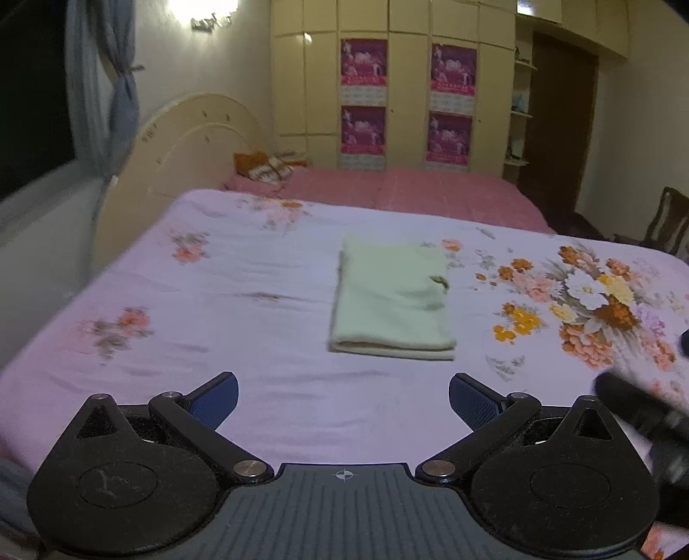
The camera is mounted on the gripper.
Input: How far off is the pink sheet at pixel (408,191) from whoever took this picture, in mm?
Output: about 1765 mm
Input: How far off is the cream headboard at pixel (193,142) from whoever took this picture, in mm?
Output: about 1425 mm
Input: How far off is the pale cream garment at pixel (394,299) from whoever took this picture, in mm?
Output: about 546 mm
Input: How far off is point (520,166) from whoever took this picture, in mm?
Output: about 2711 mm
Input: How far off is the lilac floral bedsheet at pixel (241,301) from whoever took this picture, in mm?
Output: about 538 mm
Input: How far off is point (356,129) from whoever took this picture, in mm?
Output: about 2513 mm
